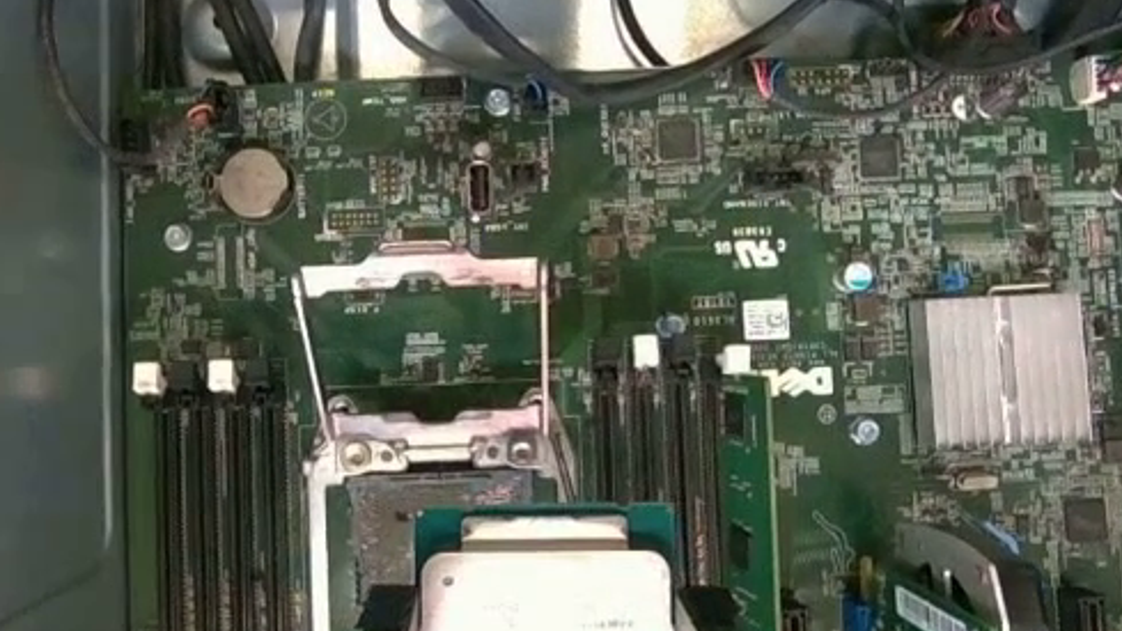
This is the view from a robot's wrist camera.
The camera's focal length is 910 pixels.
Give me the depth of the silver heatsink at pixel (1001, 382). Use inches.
Around 9.7 inches.

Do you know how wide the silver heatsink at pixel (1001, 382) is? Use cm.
4.6 centimetres or so.

